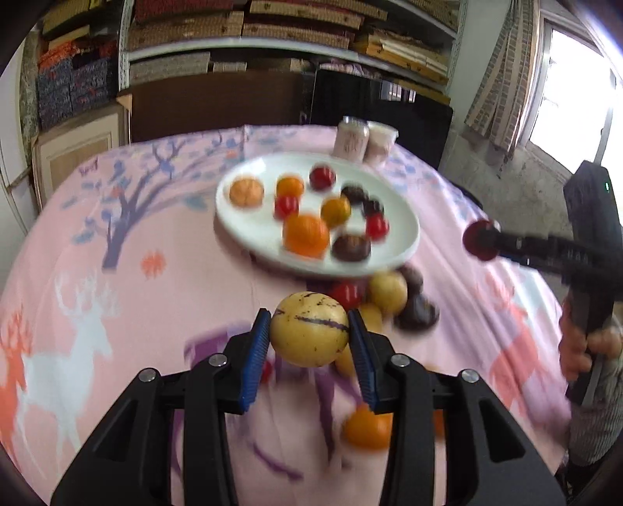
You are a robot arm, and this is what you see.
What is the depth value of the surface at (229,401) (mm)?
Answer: Approximately 63 mm
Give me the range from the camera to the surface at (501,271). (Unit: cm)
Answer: Approximately 29.1 cm
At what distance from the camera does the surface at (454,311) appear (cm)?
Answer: Approximately 23.1 cm
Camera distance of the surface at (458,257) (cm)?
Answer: Approximately 29.8 cm
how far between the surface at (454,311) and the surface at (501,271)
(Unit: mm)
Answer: Approximately 160 mm
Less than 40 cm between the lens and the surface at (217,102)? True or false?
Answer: False
